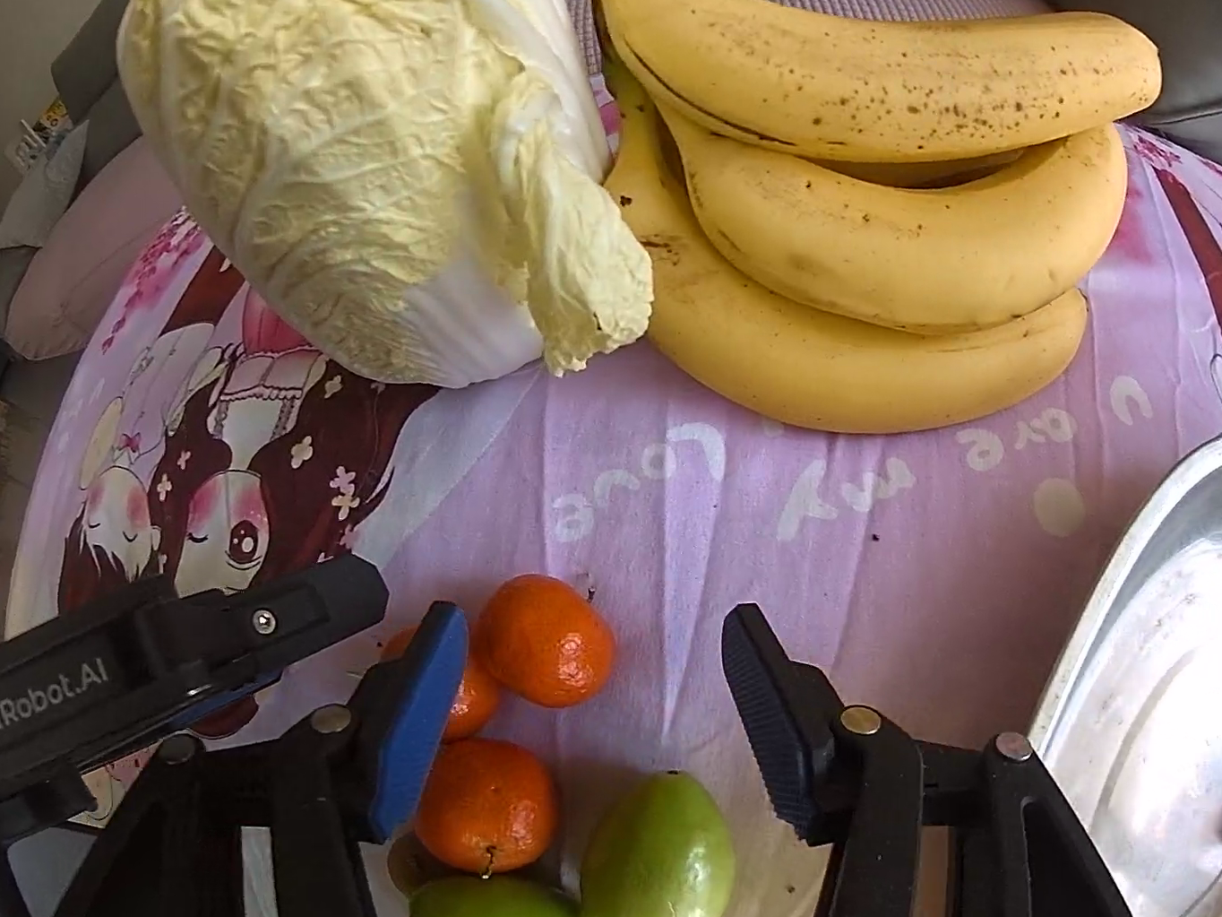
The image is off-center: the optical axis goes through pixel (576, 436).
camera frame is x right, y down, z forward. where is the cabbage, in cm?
(-3.7, -5.5, 7.3)

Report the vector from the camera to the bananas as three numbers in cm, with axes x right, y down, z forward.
(7.2, -6.4, 10.4)

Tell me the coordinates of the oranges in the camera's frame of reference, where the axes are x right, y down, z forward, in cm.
(-0.9, 4.1, 12.5)

